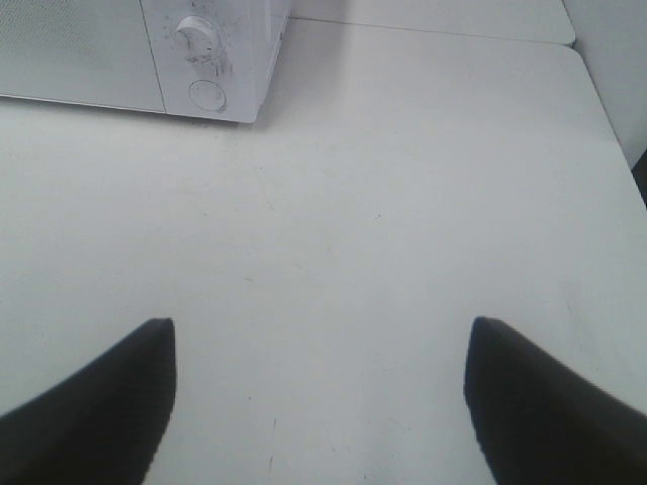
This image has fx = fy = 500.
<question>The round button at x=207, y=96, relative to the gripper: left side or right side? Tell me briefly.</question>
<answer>Left, that's it.</answer>
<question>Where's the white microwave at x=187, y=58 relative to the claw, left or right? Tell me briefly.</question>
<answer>Going by the photo, left.</answer>
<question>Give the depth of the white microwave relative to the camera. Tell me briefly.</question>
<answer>17.5 inches, roughly.</answer>
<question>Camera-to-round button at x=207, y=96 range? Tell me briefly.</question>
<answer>19.5 inches, roughly.</answer>
